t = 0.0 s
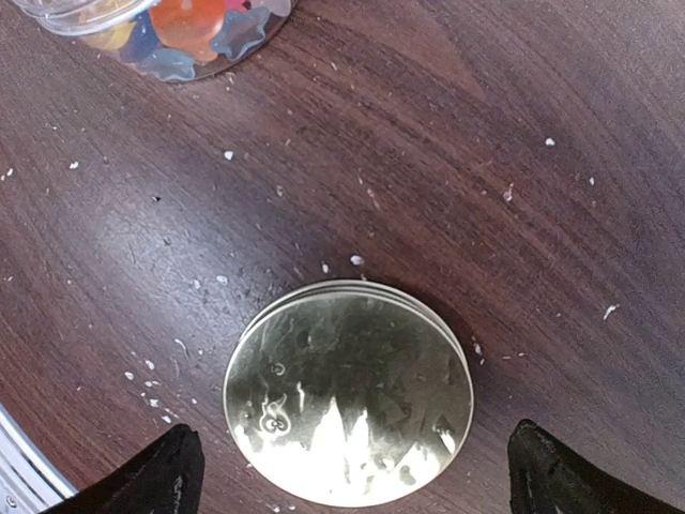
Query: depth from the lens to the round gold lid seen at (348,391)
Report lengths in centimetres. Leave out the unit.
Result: 10.7
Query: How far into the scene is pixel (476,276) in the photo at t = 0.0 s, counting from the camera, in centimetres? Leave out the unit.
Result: 11.3
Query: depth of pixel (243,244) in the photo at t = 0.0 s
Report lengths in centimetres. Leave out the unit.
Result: 11.6
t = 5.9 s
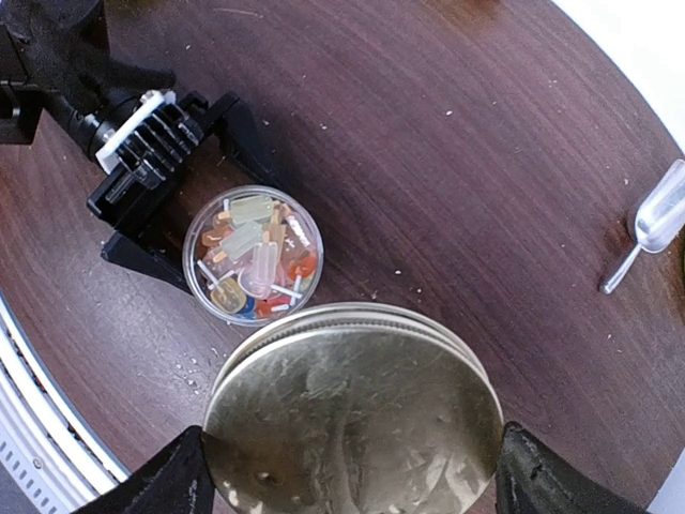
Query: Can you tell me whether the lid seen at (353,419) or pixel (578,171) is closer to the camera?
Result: lid seen at (353,419)
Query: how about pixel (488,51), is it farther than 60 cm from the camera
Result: No
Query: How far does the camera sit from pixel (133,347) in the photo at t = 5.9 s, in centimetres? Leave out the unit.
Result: 24.1
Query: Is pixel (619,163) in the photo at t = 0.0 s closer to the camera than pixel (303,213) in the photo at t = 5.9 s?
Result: Yes
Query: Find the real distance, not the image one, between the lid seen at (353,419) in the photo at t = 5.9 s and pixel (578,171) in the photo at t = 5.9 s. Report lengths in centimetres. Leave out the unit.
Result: 34.9
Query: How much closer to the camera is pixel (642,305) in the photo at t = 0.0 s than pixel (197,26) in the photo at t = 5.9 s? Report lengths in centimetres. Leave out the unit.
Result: 17.6
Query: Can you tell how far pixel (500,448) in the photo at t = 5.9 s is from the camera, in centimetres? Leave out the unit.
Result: 8.6
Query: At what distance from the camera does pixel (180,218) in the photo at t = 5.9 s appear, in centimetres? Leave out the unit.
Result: 25.9
